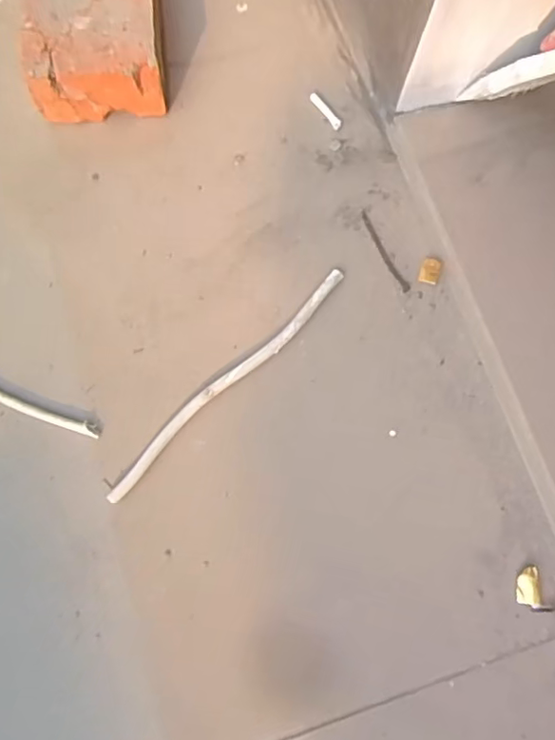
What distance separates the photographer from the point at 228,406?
419mm

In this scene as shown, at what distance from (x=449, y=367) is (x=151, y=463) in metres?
0.232

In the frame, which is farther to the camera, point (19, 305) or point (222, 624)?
point (19, 305)

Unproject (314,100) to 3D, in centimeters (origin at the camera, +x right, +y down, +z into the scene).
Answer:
(3.1, -23.1, 48.9)

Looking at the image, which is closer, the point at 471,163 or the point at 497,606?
the point at 497,606

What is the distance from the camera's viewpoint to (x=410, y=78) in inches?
16.69

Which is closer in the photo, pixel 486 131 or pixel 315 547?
pixel 315 547

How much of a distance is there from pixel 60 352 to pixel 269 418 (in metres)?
0.165

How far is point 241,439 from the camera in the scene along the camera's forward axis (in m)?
0.417

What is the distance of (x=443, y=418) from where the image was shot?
425 mm

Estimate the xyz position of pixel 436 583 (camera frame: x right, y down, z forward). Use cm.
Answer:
(11.0, 14.7, 39.5)

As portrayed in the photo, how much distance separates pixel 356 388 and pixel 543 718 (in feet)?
0.808

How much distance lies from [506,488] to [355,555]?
0.118m

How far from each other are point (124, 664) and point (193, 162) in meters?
0.378

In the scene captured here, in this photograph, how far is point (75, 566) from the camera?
0.398 metres

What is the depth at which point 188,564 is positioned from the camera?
0.393 metres

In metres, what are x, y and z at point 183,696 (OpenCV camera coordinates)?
(-0.060, 0.211, 0.369)

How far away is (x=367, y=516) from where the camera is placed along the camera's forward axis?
408mm

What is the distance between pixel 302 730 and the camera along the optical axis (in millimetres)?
370

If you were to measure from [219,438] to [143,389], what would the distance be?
2.65 inches

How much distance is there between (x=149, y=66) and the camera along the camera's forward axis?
440 mm
